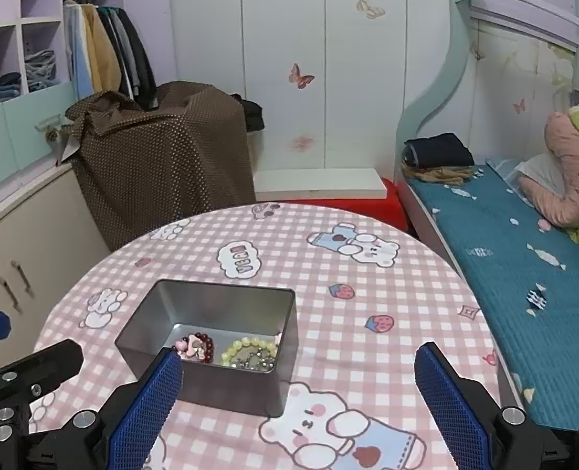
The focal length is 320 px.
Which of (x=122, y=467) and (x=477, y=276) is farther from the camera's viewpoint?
(x=477, y=276)

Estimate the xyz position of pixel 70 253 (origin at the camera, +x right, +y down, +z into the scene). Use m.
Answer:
(-0.747, 0.043, 0.927)

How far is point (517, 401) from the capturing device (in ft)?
1.614

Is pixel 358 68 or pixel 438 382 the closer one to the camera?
pixel 438 382

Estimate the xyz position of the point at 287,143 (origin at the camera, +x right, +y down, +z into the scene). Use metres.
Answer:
(-0.009, -0.485, 1.683)

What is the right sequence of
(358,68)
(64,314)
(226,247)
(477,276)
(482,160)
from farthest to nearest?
(482,160) > (358,68) > (477,276) > (226,247) > (64,314)

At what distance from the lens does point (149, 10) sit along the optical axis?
123.2 cm

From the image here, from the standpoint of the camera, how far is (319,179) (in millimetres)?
1598

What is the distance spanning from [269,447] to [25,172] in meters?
1.116

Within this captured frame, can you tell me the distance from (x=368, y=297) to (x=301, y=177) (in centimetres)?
132.4

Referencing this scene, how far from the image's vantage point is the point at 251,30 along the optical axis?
4.512 feet

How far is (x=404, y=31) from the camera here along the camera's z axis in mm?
1322

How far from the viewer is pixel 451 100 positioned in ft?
4.806

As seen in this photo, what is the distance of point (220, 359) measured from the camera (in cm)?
30.3

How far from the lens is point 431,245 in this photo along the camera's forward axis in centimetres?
115.9

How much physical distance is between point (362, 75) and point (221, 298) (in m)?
1.513

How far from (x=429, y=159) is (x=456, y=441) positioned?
1.507 m

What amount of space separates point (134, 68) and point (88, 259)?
0.901 meters

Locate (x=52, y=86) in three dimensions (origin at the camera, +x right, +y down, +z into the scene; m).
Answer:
(-0.873, -0.580, 0.875)

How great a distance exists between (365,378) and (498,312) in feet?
2.084

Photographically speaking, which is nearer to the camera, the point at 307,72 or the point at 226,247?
the point at 226,247

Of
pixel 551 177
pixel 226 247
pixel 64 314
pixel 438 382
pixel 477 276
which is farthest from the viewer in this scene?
pixel 551 177

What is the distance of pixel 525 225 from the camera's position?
106.7 cm
